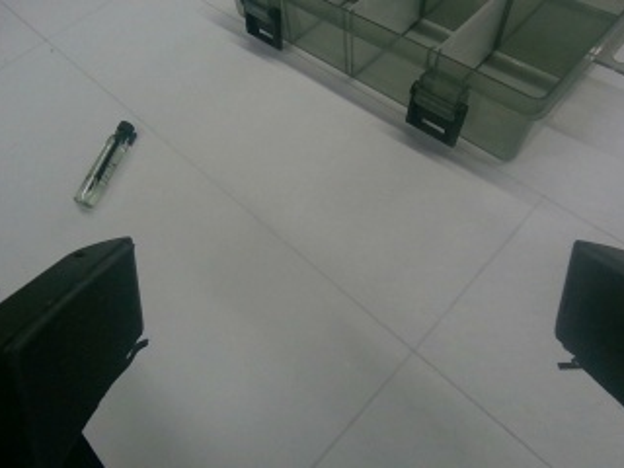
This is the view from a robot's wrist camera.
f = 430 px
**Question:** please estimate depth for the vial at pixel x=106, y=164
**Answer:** 21.5 cm.

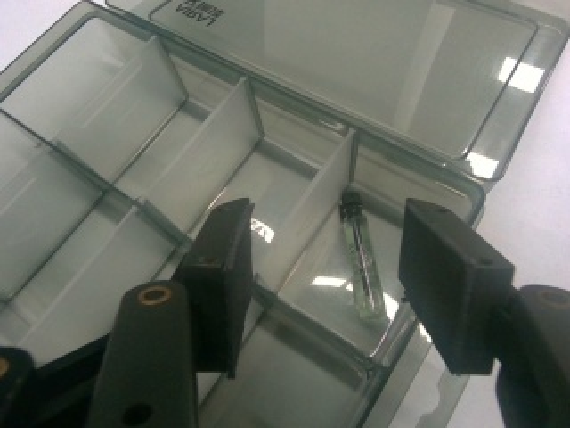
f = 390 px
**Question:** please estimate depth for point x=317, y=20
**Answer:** 20.8 cm.

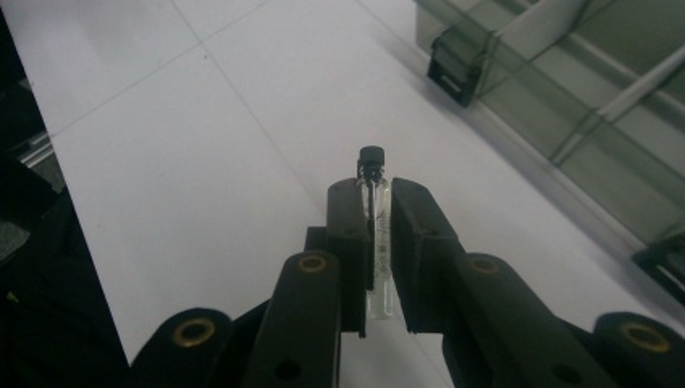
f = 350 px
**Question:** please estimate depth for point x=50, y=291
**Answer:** 25.7 cm.

